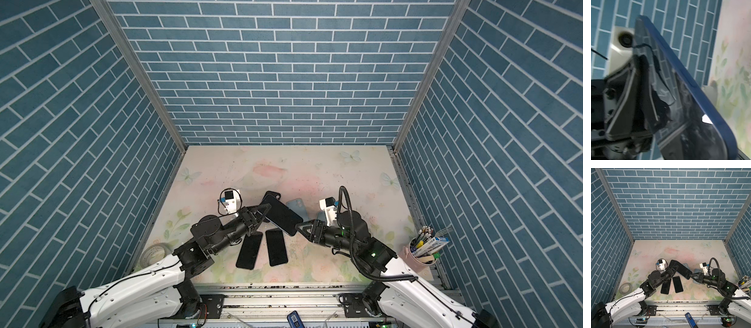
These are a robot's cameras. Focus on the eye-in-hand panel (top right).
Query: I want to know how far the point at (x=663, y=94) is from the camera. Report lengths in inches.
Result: About 4.9 inches
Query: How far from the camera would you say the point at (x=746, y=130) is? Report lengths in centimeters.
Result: About 39.1 centimeters
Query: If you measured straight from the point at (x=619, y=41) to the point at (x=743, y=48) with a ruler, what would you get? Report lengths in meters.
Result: About 0.353 meters
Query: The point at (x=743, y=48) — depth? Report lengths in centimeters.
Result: About 46.4 centimeters
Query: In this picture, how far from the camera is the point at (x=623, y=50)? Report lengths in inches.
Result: About 9.2 inches
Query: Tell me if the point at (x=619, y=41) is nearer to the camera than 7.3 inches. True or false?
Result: False
